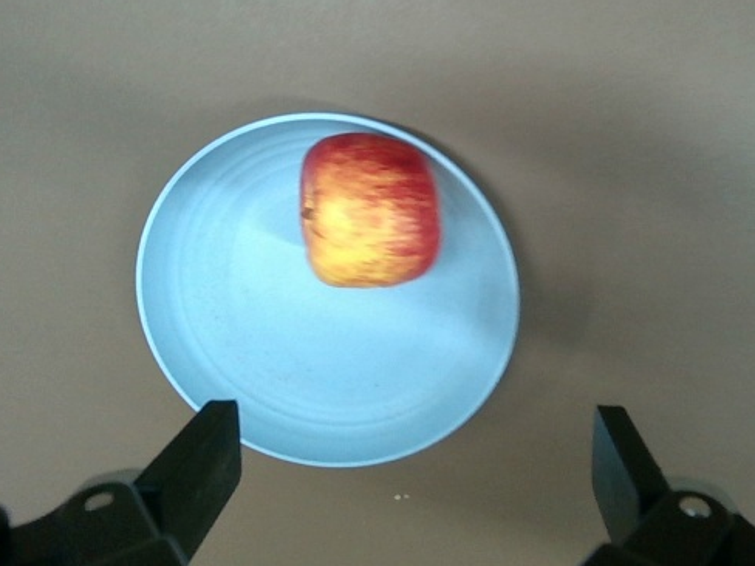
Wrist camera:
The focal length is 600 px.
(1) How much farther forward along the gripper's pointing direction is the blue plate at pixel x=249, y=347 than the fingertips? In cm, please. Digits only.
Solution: 17.5
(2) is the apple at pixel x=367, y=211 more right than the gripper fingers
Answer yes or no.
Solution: no
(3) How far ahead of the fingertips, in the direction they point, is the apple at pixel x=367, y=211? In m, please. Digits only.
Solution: 0.097
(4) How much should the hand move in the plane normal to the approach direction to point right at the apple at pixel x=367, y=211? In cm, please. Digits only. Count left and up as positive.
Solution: (2.7, 5.5)
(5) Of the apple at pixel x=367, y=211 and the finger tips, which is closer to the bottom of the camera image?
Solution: the finger tips
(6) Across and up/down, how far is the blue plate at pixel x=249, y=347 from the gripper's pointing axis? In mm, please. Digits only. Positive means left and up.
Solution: (107, -30)
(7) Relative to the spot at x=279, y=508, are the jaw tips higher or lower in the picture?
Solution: higher
